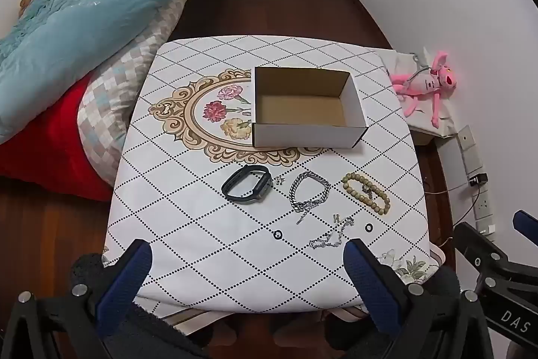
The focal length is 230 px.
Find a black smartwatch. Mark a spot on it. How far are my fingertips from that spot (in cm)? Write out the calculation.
Where the fingertips would meet: pixel (246, 233), depth ≈ 13.1 cm
Black smartwatch: pixel (264, 182), depth ≈ 32.6 cm
Ahead = object depth - fingertip depth = 32.6 - 13.1 = 19.5 cm
Right of the fingertips ≈ 2.5 cm
Down from the fingertips ≈ -2.1 cm
Total distance = √(ahead² + right² + down²) = √(19.5² + 2.5² + (-2.1)²) = 19.8 cm
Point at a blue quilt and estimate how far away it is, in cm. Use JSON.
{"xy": [85, 16], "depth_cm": 33.1}
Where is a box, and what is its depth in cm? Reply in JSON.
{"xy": [312, 108], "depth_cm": 39.4}
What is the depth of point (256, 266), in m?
0.30
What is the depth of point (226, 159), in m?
0.36
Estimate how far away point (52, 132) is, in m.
0.36
